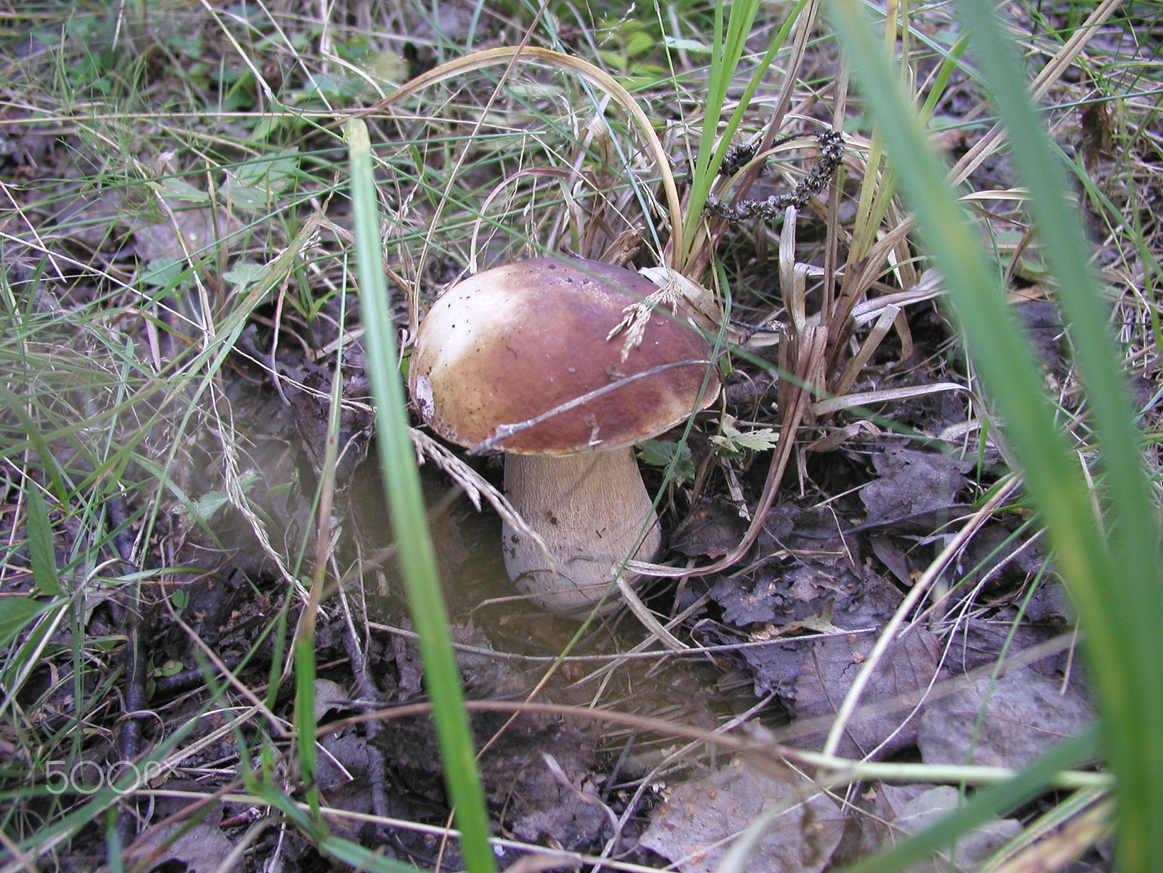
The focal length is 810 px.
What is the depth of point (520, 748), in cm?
24.6
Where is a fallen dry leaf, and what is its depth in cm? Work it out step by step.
Location: (1003, 721)
Opposite edges: (916, 739), (1087, 704)
Span in the image = sqrt((1087 - 916)^2 + (739 - 704)^2) = 175 px
Actual span: about 5.0 cm
Distance from the camera = focal length * actual span / span in the image = 810 * 5.0 / 175 = 23.1 cm
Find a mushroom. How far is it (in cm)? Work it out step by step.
Location: (562, 407)
Opposite edges: (530, 261), (600, 596)
Span in the image = sqrt((600 - 530)^2 + (596 - 261)^2) = 342 px
Actual span: about 10.4 cm
Distance from the camera = focal length * actual span / span in the image = 810 * 10.4 / 342 = 24.6 cm
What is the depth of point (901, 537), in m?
0.30
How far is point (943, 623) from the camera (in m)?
0.26
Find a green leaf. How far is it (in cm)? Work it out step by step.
Location: (41, 544)
Opposite edges: (30, 484), (50, 594)
Span in the image = sqrt((50 - 30)^2 + (594 - 484)^2) = 112 px
Actual span: about 3.3 cm
Distance from the camera = focal length * actual span / span in the image = 810 * 3.3 / 112 = 23.9 cm
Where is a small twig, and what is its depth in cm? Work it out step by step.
Location: (570, 405)
Opposite edges: (468, 452), (709, 361)
Span in the image = sqrt((709 - 468)^2 + (452 - 361)^2) = 258 px
Actual span: about 7.2 cm
Distance from the camera = focal length * actual span / span in the image = 810 * 7.2 / 258 = 22.6 cm
